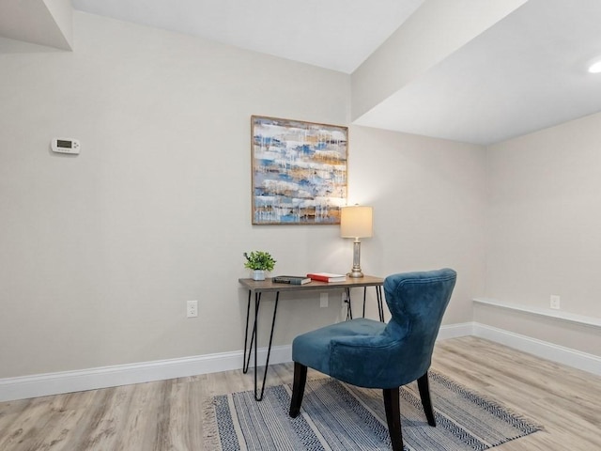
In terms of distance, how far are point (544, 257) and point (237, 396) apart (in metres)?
2.87

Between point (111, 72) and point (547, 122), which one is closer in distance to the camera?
point (111, 72)

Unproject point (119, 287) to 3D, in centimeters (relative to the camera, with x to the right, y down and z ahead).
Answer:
(-124, 42, 225)

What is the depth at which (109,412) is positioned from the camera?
189cm

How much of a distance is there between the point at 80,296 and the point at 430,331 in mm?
2165

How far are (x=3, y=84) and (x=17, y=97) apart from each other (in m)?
0.10

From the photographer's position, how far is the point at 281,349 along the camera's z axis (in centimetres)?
266

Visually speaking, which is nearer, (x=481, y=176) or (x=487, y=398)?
(x=487, y=398)

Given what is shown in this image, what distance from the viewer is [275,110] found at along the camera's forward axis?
8.82ft

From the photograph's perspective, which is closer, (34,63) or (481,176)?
(34,63)

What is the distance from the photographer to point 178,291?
7.85 feet

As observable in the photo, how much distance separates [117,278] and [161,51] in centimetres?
165

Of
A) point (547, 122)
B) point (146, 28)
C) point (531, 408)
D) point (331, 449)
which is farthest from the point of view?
point (547, 122)

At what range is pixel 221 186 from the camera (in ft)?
8.24

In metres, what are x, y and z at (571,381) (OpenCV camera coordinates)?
(1.93, 1.10, 2.33)

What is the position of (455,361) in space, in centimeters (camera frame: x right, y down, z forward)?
(128, 112, 270)

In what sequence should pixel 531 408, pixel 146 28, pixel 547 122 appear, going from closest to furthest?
pixel 531 408
pixel 146 28
pixel 547 122

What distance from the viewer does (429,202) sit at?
10.8ft

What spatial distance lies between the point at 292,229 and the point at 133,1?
1.89 m

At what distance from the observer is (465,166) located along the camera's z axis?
3.46 meters

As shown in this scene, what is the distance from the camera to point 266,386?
224cm

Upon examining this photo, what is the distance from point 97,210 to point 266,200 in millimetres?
1175

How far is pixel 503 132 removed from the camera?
313cm
